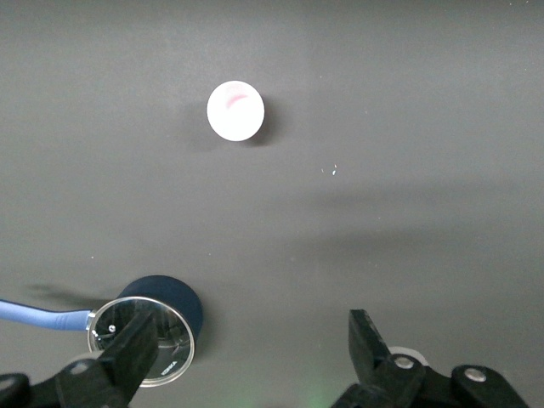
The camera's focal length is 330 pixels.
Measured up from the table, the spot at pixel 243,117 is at 0.062 m.
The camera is 0.530 m above the table.
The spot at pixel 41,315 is 0.088 m above the table.
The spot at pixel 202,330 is 0.000 m above the table.
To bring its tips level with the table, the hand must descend 0.389 m.
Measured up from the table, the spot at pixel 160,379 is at 0.090 m.
